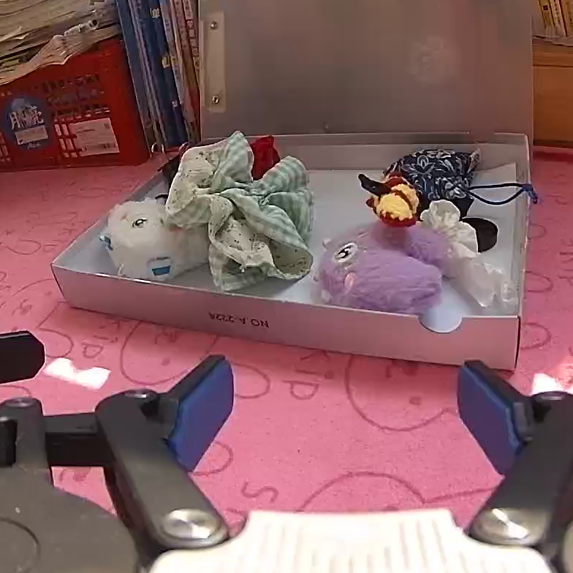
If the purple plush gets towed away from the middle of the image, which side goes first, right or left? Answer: right
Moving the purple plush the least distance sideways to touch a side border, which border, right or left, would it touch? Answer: right
